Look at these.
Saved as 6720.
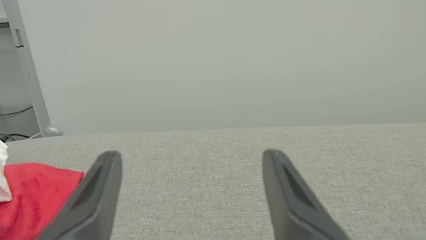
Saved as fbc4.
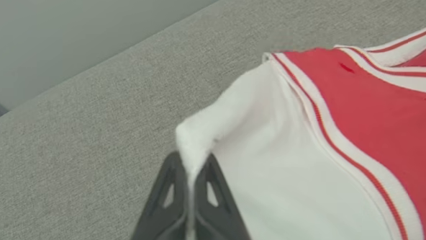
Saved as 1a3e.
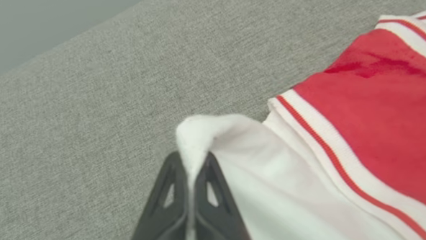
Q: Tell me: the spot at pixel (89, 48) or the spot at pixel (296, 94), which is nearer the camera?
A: the spot at pixel (296, 94)
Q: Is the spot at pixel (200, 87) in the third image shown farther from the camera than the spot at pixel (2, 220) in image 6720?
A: no
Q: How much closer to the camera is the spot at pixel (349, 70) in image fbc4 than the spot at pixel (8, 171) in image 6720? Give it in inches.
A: 3.7 inches
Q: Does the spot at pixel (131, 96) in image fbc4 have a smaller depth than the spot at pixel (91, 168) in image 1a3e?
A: no
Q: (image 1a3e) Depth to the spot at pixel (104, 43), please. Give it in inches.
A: 10.1 inches
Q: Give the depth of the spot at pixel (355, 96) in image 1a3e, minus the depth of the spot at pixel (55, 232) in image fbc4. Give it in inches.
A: -2.2 inches
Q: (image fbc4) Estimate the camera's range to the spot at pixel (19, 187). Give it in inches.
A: 10.4 inches
